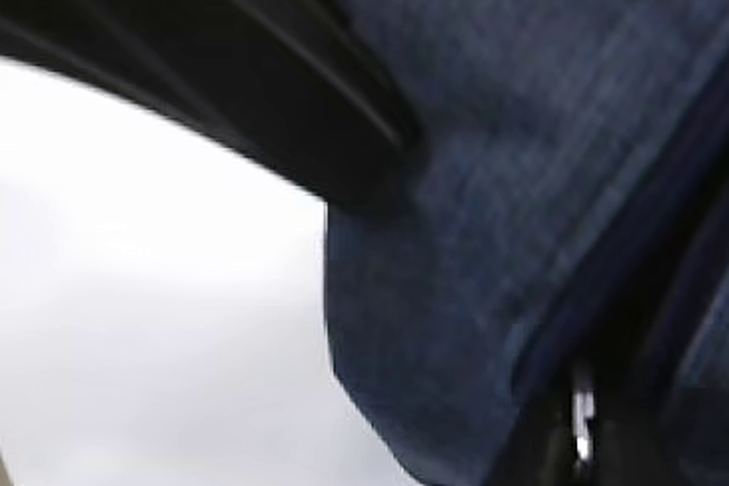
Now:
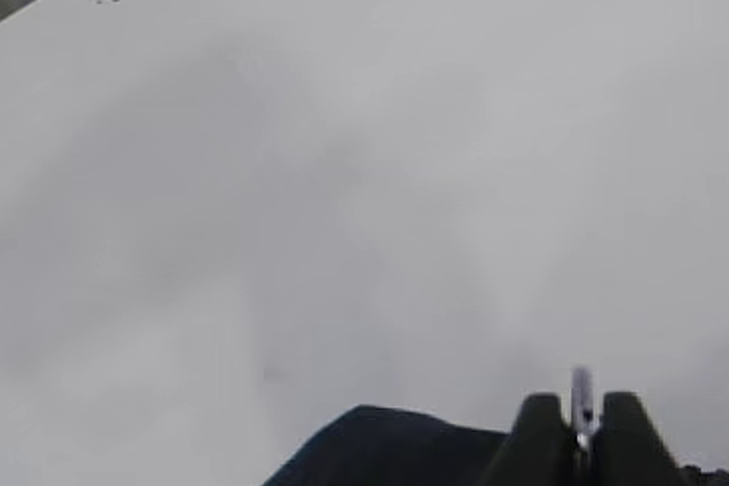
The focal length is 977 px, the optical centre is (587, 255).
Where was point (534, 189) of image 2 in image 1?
out of view
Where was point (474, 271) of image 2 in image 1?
out of view
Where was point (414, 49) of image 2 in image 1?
out of view
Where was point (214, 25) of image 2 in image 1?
out of view
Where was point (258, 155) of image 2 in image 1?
out of view
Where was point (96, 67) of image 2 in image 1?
out of view
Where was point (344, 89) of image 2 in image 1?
out of view
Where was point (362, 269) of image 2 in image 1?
out of view
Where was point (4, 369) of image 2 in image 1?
out of view
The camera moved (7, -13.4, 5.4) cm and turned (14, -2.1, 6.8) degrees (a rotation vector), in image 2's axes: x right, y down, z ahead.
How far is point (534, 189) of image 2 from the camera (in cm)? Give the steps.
Same point in image 1: out of view, so can't triangulate
Depth: about 43.4 cm
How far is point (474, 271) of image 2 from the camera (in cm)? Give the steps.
Same point in image 1: out of view, so can't triangulate
Depth: about 41.4 cm
